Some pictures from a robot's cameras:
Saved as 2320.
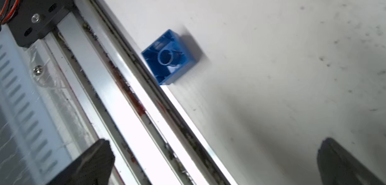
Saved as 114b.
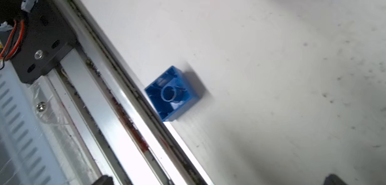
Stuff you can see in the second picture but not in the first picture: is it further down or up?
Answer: Up.
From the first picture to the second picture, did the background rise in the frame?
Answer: No.
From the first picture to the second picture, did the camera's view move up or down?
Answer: Up.
